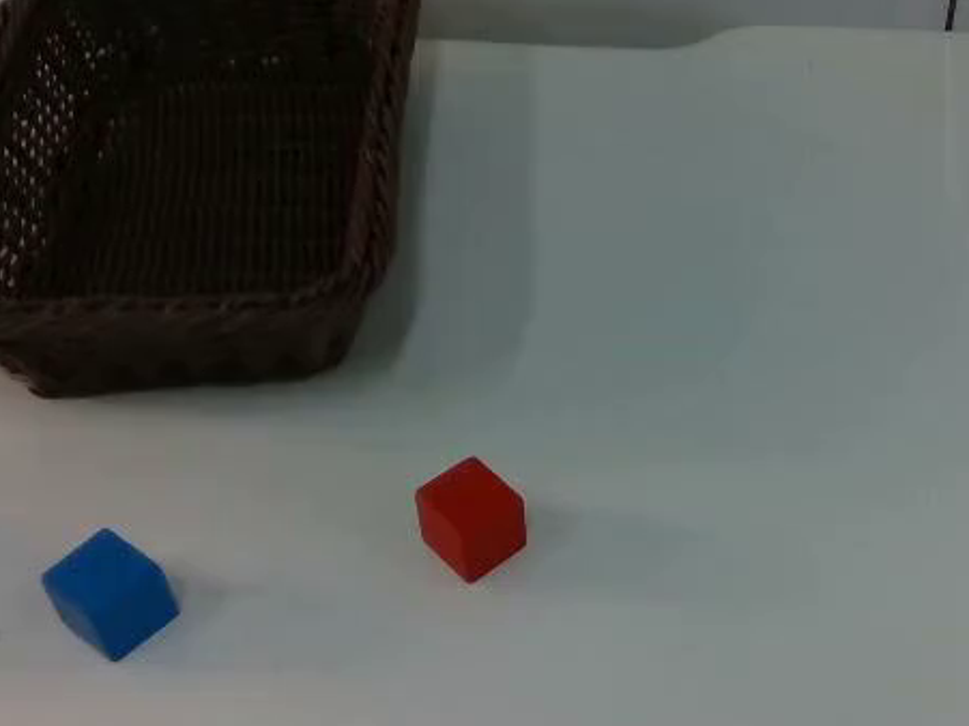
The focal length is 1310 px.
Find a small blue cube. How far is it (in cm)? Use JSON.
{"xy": [110, 596], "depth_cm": 45.7}
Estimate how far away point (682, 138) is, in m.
0.68
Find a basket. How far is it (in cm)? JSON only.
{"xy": [177, 323], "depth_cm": 50.0}
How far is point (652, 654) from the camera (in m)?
0.47
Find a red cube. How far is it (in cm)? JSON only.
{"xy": [471, 520], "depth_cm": 47.6}
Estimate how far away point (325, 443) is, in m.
0.54
